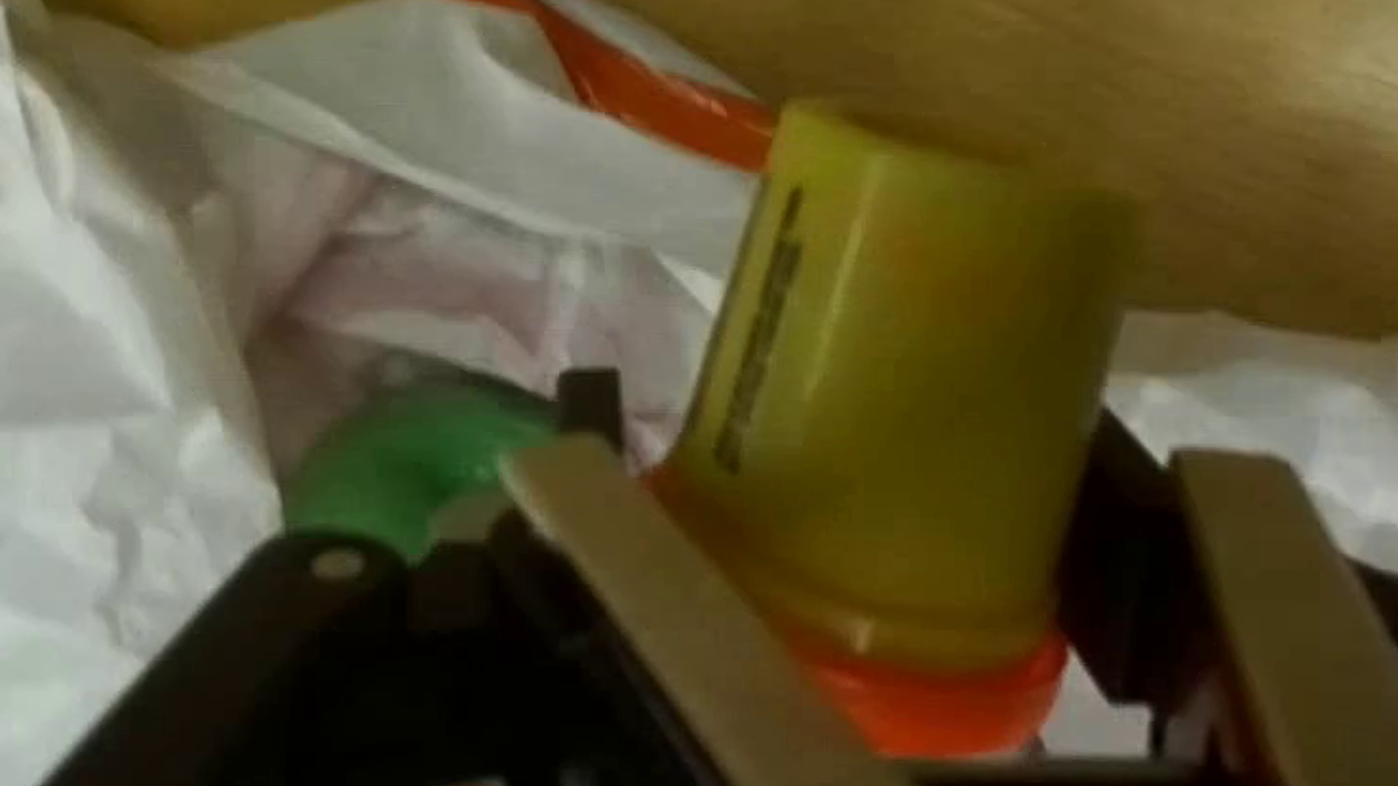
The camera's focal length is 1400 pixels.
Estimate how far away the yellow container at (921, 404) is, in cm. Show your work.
Physical size: about 3.9 cm
Edge pixels: (697, 383), (1076, 496)
Size in pixels = sqrt((1076 - 697)^2 + (496 - 383)^2) = 395 px
Distance from the camera = focal length * physical size / size in pixels = 1400 * 3.9 / 395 = 13.8 cm
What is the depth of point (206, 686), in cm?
9.6
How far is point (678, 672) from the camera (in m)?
0.092
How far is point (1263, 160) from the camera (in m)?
0.248
